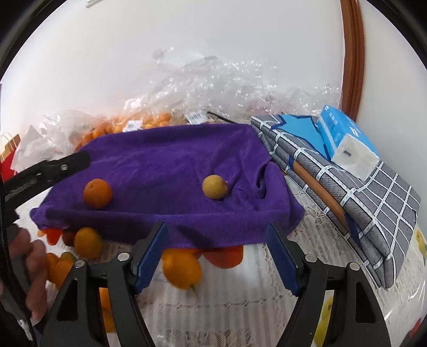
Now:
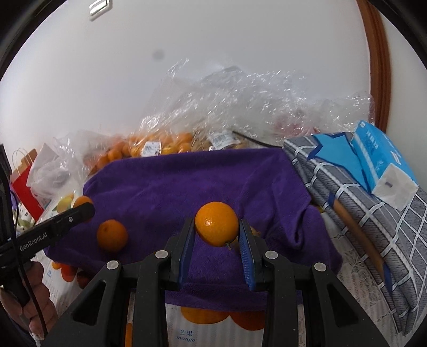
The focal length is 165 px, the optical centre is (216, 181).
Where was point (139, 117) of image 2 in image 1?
[122, 99]
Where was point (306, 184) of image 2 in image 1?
[270, 152]
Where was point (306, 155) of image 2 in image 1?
[269, 127]
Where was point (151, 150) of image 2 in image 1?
[133, 127]
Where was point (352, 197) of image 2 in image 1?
[309, 156]
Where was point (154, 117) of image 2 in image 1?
[137, 99]
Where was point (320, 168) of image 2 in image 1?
[281, 136]
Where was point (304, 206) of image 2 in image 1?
[265, 162]
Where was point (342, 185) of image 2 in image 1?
[299, 148]
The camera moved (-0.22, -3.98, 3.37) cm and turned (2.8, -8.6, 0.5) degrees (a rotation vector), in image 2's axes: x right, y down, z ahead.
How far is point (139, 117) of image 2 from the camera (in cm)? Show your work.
Same point in image 1: (122, 99)
Lens distortion: too large to triangulate
Depth by eye ≈ 39.8 cm
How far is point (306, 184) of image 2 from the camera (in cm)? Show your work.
Same point in image 1: (270, 152)
Lens distortion: too large to triangulate
Depth by eye ≈ 20.5 cm
